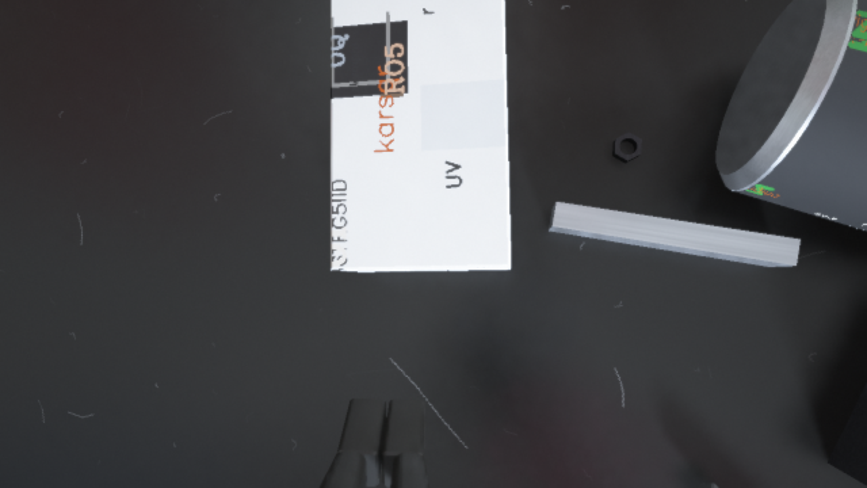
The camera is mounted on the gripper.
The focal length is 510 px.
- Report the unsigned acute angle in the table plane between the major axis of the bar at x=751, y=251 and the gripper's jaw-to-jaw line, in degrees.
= 9
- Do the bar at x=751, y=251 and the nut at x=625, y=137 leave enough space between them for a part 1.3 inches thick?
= no
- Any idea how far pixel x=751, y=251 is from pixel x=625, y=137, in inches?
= 2.3
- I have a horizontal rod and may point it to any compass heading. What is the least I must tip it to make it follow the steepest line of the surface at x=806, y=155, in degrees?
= 51
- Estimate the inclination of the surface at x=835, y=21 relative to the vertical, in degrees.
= 43
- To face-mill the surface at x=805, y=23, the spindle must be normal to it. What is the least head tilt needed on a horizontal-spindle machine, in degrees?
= 0
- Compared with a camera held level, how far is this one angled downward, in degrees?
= 81
